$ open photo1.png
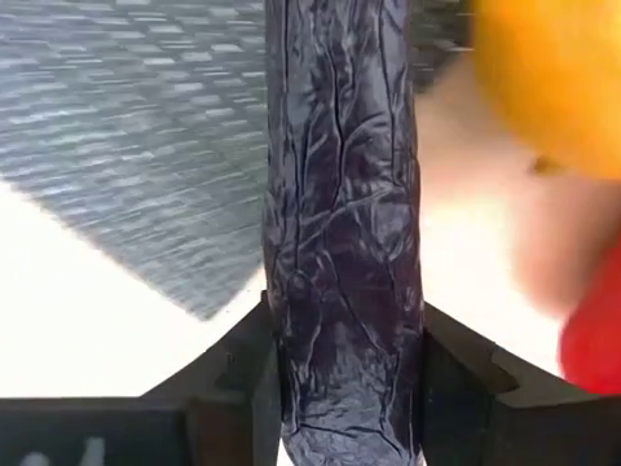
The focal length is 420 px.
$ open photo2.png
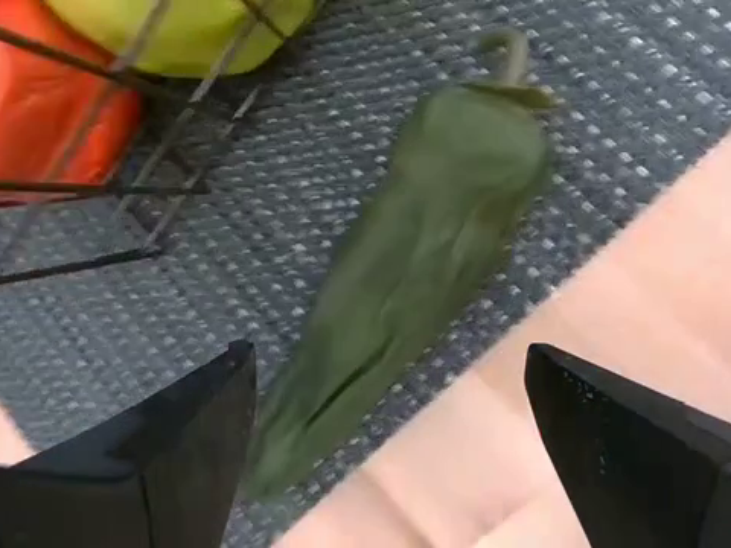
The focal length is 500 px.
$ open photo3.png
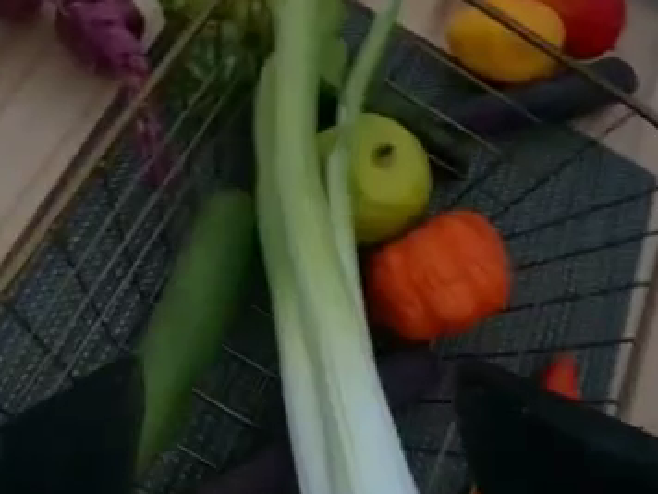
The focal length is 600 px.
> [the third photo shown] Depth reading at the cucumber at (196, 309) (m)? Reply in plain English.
Looks like 0.270 m.
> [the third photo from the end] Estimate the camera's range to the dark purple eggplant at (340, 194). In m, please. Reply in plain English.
The depth is 0.076 m.
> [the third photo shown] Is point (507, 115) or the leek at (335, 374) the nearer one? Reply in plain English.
The closer one is the leek at (335, 374).
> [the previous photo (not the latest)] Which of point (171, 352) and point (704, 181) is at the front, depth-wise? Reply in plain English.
Point (704, 181) sits closer.
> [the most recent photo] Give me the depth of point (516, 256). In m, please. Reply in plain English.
Looks like 0.409 m.
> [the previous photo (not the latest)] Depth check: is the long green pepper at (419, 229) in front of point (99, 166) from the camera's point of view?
yes
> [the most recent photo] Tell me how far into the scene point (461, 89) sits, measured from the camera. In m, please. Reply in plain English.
The depth is 0.443 m.
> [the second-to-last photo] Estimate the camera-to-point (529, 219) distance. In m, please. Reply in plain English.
Estimated at 0.133 m.
